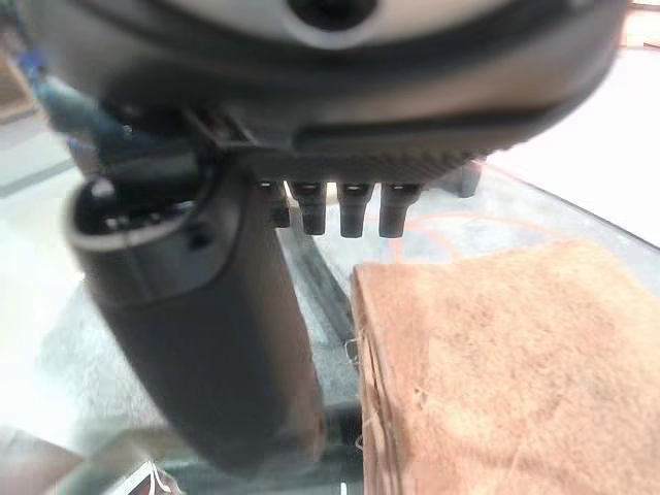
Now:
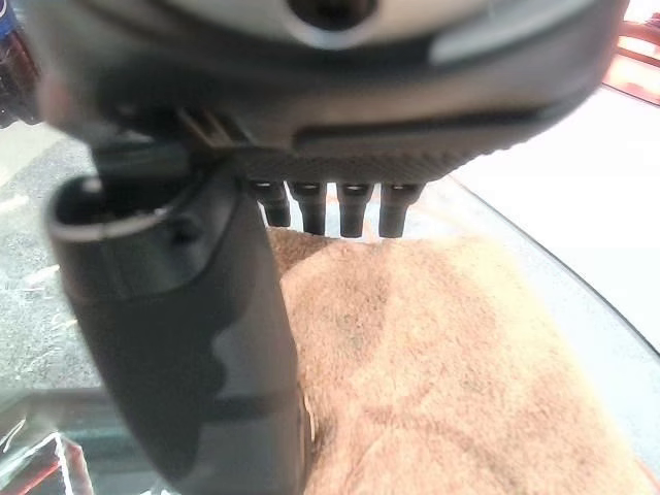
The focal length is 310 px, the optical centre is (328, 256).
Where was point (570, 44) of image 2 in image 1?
on the gripper
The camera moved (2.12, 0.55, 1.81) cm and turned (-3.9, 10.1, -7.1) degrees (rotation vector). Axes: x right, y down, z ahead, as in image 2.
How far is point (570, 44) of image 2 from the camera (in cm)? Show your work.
In image 1: it moves with the camera, so can't triangulate
Depth ≈ 4.7 cm
